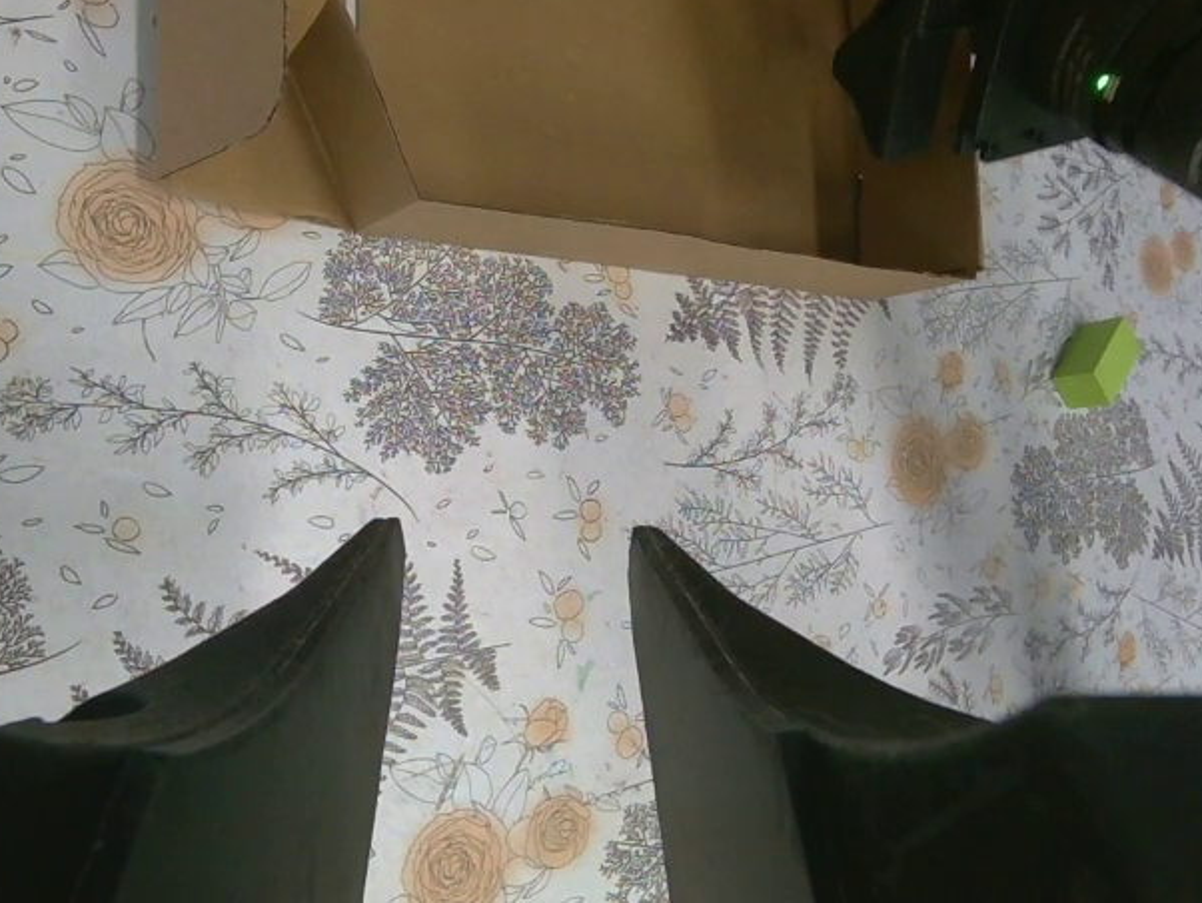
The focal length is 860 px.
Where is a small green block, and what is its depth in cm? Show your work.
Position in the image: (1103, 348)
Endpoints: (1074, 406), (1117, 319)
Apparent size = √((1117 − 1074)² + (406 − 319)²) = 97 px
Actual size ≈ 5.7 cm
Distance from the camera = focal length × actual size / apparent size = 860 × 5.7 / 97 = 50.5 cm
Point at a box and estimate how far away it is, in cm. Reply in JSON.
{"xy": [574, 104], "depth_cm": 34.0}
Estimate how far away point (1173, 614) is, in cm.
53.6
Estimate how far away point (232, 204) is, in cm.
27.4
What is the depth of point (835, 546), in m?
0.39
